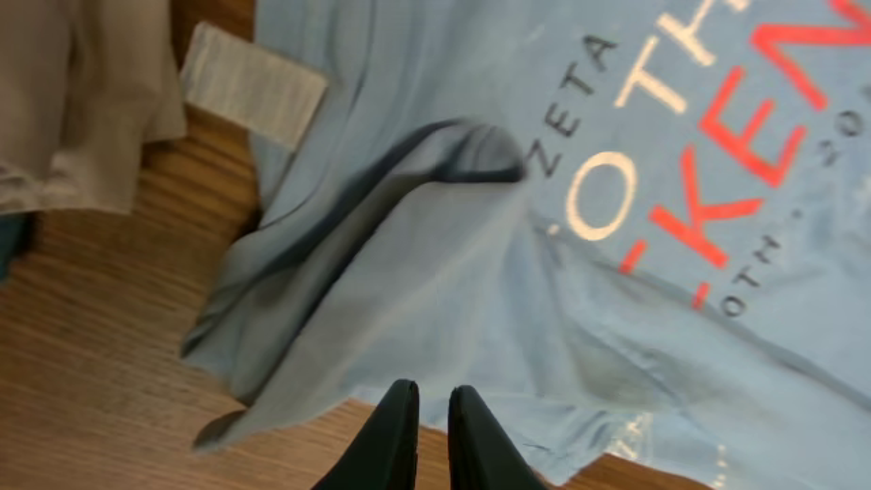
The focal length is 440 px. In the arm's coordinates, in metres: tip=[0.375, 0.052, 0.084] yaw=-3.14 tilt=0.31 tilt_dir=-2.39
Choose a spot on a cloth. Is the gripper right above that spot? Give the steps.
Cloth: at (628, 287)
Where the gripper would land: (383, 272)
Error right in the image: about 0.118 m
Error up in the image: about -0.015 m
Image right, in the arm's axes = (cos(yaw), sin(yaw)) = (cos(-3.14), sin(-3.14)) = (-1.000, -0.002)
Image up, in the arm's axes = (-sin(yaw), cos(yaw)) = (0.002, -1.000)
Move = error right * image right + error up * image up = 0.118 * (-1.000, -0.002) + (-0.015) * (0.002, -1.000) = (-0.118, 0.015) m
Goal = tip + move = (0.375, 0.052) + (-0.118, 0.015) = (0.257, 0.067) m
Distance to move = sqrt((-0.118)^2 + 0.015^2) = 0.119 m
Lined up (within 0.02 m)? 0.119 >= 0.02, so no
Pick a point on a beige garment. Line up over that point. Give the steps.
Beige garment: at (89, 79)
Where the gripper would land: (383, 272)
Error right in the image: about -0.080 m
Error up in the image: about 0.068 m
Image right, in the arm's axes = (cos(yaw), sin(yaw)) = (cos(-3.14), sin(-3.14)) = (-1.000, -0.002)
Image up, in the arm's axes = (-sin(yaw), cos(yaw)) = (0.002, -1.000)
Move = error right * image right + error up * image up = -0.080 * (-1.000, -0.002) + 0.068 * (0.002, -1.000) = (0.080, -0.068) m
Goal = tip + move = (0.375, 0.052) + (0.080, -0.068) = (0.455, -0.016) m
Distance to move = sqrt(0.080^2 + (-0.068)^2) = 0.105 m
Lined up already (within 0.02 m)? 0.105 >= 0.02, so no
